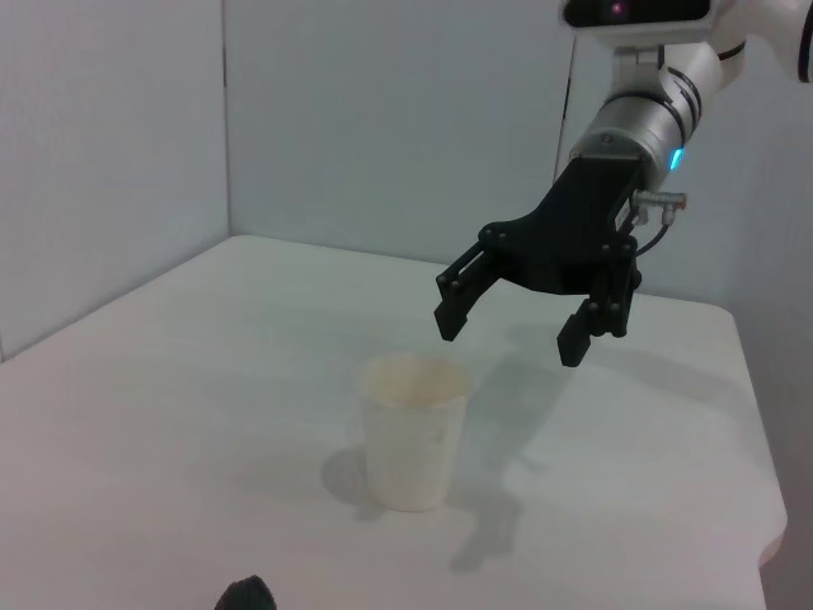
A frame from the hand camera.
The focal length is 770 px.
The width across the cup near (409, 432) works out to 6.0 cm.
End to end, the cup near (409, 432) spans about 10.0 cm.
